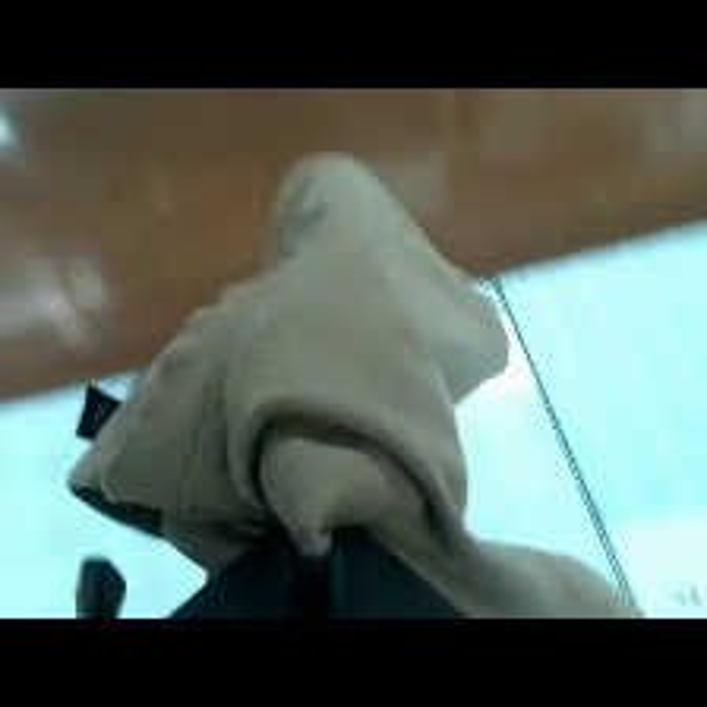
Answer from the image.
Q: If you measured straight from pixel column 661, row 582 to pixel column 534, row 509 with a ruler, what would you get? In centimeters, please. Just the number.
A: 11.0
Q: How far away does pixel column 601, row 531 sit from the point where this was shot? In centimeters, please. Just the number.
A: 60.7
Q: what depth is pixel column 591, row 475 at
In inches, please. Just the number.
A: 24.6
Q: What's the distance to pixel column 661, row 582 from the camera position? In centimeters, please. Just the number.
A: 58.3
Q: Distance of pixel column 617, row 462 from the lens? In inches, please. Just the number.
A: 24.7
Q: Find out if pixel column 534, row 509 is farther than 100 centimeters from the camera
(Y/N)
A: N
